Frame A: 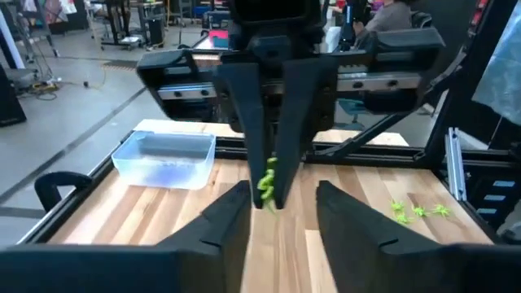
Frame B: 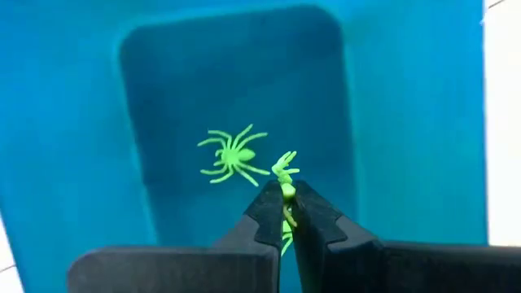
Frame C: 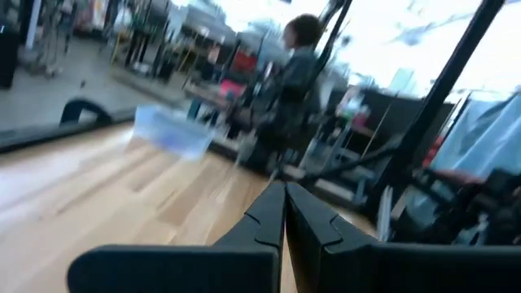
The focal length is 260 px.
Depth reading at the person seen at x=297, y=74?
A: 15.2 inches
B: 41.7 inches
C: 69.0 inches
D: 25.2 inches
D
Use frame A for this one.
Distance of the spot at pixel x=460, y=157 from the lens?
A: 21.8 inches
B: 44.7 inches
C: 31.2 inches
A
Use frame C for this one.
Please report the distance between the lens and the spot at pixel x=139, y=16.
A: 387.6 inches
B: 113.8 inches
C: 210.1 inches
C
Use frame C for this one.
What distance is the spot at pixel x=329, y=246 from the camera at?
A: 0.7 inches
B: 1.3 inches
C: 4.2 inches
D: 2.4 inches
D
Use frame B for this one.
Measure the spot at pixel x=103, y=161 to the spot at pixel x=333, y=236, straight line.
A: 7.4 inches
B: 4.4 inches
B
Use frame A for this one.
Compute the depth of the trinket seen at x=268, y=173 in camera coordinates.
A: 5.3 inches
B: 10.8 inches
A
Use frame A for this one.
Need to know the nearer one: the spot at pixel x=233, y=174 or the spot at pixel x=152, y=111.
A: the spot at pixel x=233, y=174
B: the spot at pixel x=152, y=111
A
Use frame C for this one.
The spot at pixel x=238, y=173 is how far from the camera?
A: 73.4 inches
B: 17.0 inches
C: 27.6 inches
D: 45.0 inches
C
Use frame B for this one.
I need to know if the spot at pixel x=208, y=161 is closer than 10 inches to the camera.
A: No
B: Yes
B
